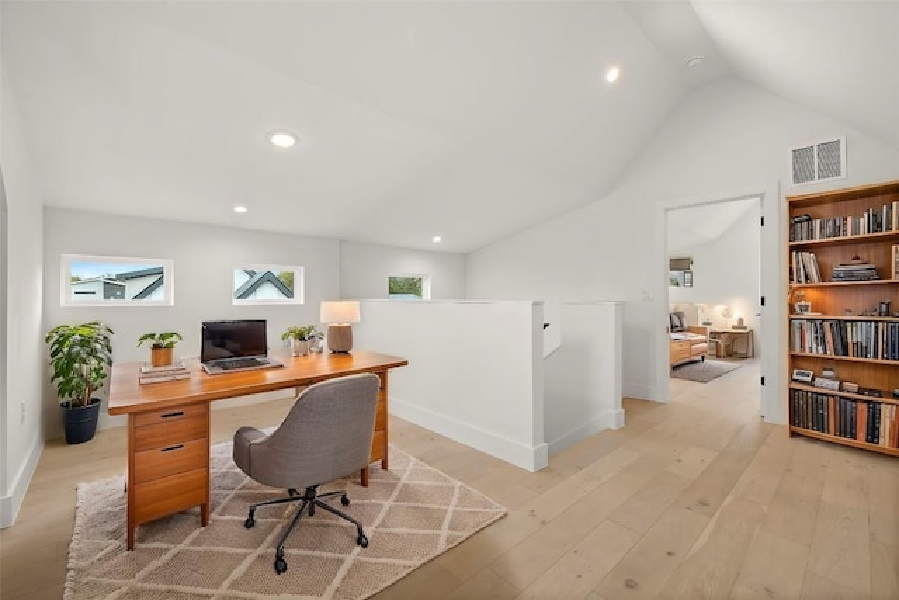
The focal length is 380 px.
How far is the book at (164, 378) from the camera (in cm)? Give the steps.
Edge pixels: (138, 379), (190, 373)
Real size ~ 27.5 cm
Size in pixels = sqrt((190 - 138)**2 + (379 - 373)**2) = 52 px
Distance = focal length * real size / size in pixels = 380 * 27.5 / 52 = 201.0 cm
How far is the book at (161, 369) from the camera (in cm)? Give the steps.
Edge pixels: (140, 369), (186, 367)
Real size ~ 26.3 cm
Size in pixels = sqrt((186 - 140)**2 + (369 - 367)**2) = 46 px
Distance = focal length * real size / size in pixels = 380 * 26.3 / 46 = 217.3 cm
